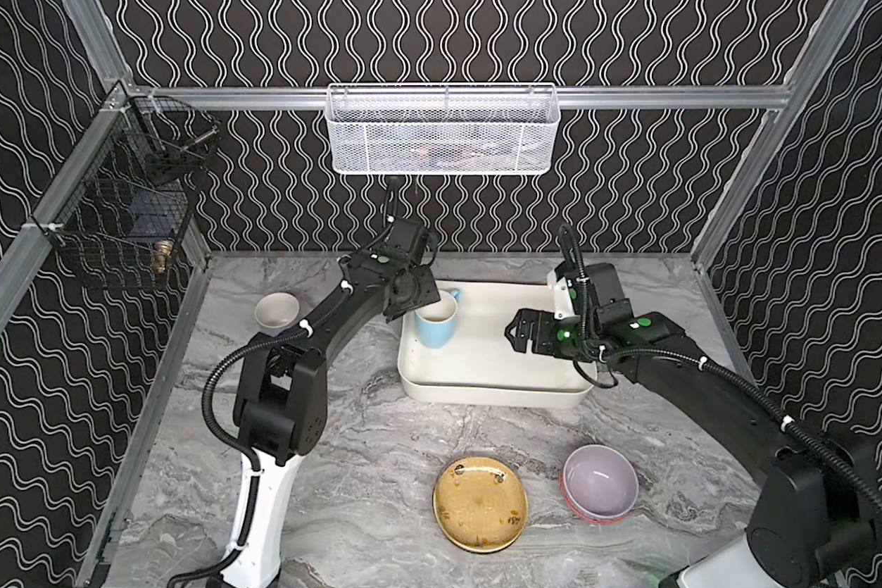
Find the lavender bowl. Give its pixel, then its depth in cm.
(600, 482), 85.7 cm
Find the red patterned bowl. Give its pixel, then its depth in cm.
(576, 510), 80.3 cm
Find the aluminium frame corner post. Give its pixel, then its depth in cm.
(95, 24), 83.6 cm
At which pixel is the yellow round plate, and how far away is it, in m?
(481, 504), 0.847 m
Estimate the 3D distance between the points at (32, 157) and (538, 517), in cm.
92.6
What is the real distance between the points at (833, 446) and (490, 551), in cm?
49.6
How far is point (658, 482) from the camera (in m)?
0.895
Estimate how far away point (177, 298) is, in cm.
118.4
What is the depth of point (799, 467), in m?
0.441
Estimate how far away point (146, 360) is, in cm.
103.9
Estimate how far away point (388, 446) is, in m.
0.937
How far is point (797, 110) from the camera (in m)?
0.947
